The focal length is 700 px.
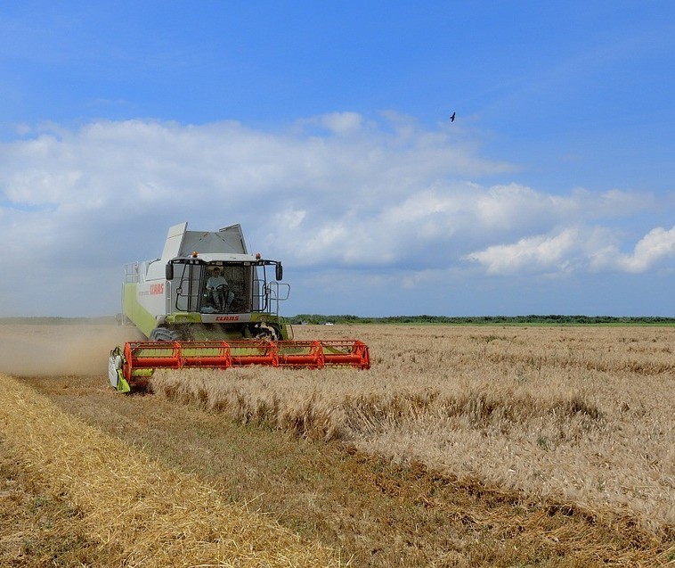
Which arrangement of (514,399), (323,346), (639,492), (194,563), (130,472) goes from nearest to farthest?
(194,563), (639,492), (130,472), (514,399), (323,346)

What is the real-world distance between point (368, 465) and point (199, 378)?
492 cm

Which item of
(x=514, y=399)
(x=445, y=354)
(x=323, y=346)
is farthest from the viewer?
(x=445, y=354)

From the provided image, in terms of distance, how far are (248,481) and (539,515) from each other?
236 centimetres

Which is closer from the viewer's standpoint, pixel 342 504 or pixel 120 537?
pixel 120 537

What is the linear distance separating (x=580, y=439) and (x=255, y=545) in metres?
4.09

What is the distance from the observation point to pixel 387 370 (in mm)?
12656

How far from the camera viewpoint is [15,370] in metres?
17.1

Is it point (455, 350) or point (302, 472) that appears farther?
point (455, 350)

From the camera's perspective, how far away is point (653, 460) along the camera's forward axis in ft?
19.2

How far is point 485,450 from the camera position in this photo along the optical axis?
20.4ft

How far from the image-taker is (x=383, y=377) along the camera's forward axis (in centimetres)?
1079

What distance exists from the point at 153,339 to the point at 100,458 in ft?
28.6

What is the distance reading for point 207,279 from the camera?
15141 mm

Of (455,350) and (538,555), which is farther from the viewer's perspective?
(455,350)

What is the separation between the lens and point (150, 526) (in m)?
4.57

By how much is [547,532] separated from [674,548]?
2.53 ft

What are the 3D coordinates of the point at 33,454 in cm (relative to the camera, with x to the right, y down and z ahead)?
(-292, 163, 668)

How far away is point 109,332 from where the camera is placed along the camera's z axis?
2017cm

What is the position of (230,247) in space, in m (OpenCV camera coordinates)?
(-2.55, -0.87, 16.56)

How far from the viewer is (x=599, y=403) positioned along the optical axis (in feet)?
28.6

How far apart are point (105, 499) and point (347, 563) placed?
2.12 m

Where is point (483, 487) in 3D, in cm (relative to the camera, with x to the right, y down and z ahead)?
(114, 159, 545)
